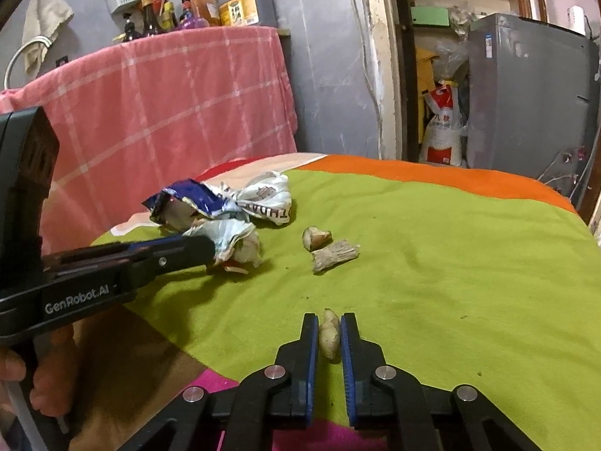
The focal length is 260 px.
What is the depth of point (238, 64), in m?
0.383
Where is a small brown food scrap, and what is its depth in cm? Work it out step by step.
Position in the image: (340, 252)
Endpoints: (313, 263), (357, 245)
Size in pixels = √((357 - 313)² + (263 - 245)²) = 48 px
Actual size ≈ 3.3 cm
Distance = focal length · actual size / size in pixels = 260 · 3.3 / 48 = 17.9 cm
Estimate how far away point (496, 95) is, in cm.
66.9
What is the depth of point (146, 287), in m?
0.164
